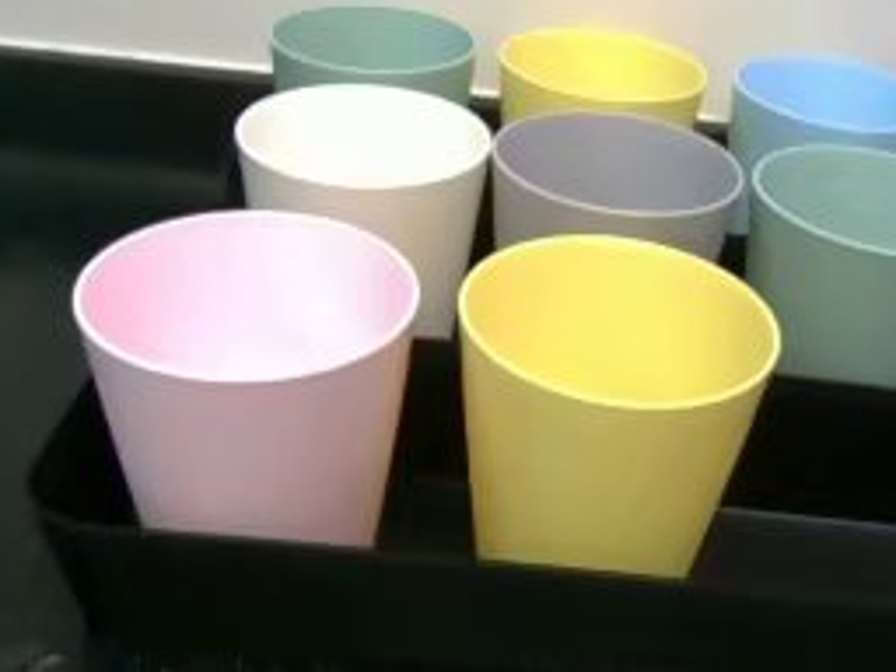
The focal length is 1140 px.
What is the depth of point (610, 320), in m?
0.302
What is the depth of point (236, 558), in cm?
26.1
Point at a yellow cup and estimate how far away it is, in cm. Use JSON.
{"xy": [624, 344], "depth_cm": 30.4}
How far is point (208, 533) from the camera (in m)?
0.258
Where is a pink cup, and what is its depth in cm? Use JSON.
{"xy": [243, 302], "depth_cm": 29.1}
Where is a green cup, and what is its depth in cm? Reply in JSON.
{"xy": [841, 257], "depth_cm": 33.0}
